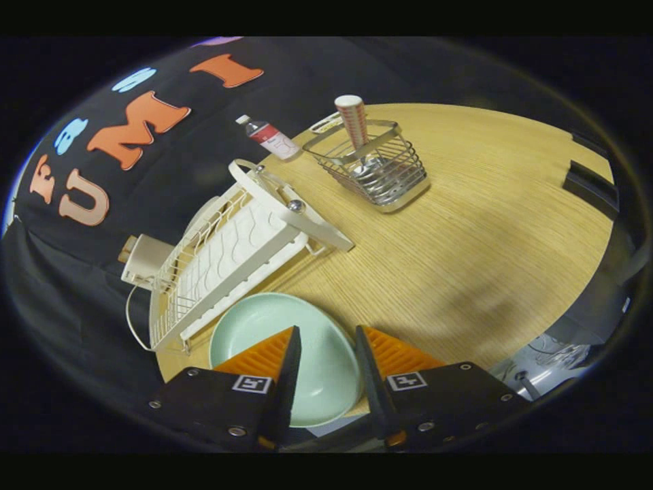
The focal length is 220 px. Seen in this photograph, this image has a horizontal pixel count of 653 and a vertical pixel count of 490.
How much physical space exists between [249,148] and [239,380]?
0.76 meters

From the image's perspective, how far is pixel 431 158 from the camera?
22.8 cm

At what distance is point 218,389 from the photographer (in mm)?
58

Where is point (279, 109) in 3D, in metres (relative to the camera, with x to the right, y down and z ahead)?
(-0.146, -0.509, 0.590)

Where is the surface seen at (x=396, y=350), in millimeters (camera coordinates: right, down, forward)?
(38, 65, 104)

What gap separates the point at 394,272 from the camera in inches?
7.44

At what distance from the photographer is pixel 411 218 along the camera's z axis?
20.6cm

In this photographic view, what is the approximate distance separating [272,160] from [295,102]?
0.30 meters

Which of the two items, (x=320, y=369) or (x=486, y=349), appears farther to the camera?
(x=320, y=369)

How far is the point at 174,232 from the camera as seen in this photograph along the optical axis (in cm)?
73.9

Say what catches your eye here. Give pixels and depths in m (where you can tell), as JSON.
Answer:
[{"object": "small plastic bottle", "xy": [269, 137], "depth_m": 0.429}, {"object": "wire basket", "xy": [377, 167]}, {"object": "white box", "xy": [144, 260], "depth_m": 0.487}, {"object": "white dish rack", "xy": [230, 258]}, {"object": "round wooden table", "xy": [475, 231], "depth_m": 0.162}, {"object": "trailing cord", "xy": [128, 313]}]

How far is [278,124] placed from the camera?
62.7 centimetres

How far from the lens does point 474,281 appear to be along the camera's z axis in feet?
0.47

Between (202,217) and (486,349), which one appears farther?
(202,217)

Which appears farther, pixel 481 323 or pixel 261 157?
pixel 261 157

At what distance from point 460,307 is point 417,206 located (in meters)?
0.12

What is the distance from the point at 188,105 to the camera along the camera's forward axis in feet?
1.48

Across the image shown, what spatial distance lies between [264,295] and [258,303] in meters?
0.02
